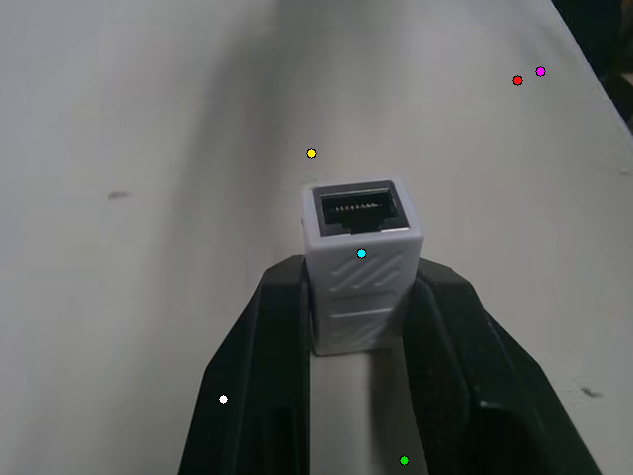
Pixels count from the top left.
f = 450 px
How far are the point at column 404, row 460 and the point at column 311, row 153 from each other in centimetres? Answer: 9.2 centimetres
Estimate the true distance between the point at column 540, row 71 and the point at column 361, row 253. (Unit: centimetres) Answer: Estimated: 15.4 centimetres.
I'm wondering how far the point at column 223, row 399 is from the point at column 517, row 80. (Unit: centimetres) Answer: It's about 17.2 centimetres.
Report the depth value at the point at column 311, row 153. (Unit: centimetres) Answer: I'd estimate 14.2 centimetres.
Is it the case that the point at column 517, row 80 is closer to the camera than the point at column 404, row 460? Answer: Nope.
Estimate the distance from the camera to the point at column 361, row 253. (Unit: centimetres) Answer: Its depth is about 7.8 centimetres.
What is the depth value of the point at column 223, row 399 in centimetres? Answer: 6.2 centimetres, roughly.
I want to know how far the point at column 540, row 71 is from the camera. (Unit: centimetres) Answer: Somewhere near 18.4 centimetres.
